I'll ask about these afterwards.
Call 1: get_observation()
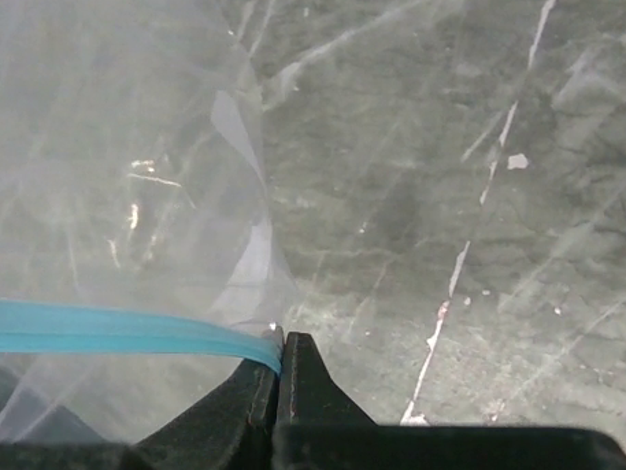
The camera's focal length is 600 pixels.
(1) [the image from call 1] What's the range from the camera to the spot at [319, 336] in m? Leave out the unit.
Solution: 0.295
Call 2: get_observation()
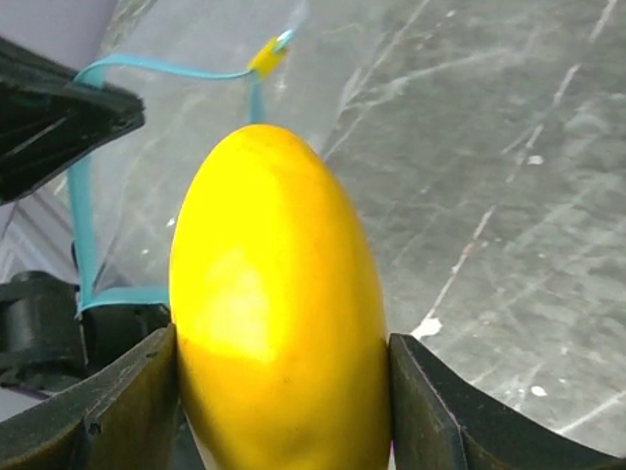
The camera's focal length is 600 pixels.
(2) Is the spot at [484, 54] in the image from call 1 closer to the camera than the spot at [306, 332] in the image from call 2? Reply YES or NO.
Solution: NO
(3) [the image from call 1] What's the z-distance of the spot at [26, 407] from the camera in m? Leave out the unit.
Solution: 0.451
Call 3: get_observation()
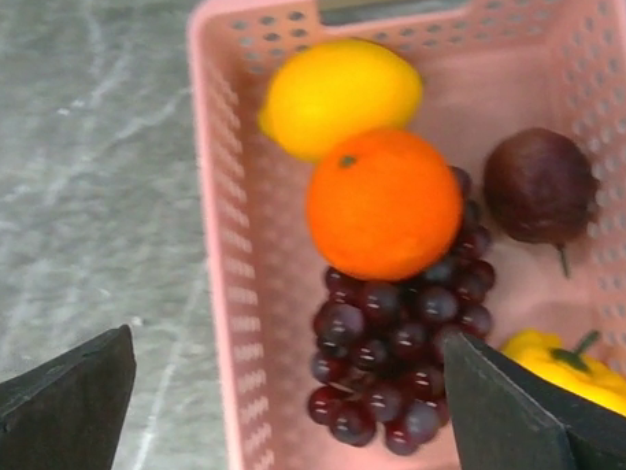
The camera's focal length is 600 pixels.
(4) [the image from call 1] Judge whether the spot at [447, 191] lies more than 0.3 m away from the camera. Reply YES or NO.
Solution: NO
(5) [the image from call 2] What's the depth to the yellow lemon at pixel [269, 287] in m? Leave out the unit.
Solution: 0.125
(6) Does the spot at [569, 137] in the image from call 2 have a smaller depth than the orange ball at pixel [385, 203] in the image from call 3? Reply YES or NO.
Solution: NO
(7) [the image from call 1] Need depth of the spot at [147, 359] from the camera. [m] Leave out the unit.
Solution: 0.371
